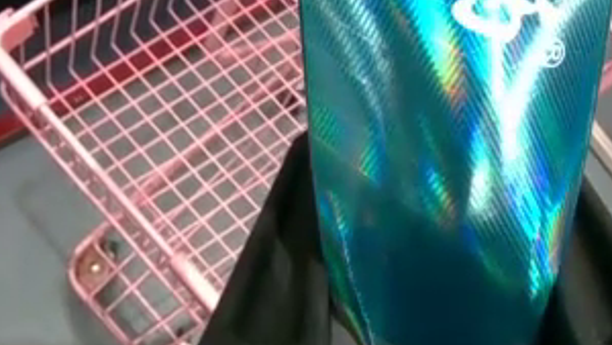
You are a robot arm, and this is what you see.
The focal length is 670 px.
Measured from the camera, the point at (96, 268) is 1.2 meters away.
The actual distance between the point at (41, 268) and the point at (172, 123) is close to 0.4 meters.
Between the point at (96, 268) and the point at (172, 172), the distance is 0.2 meters.
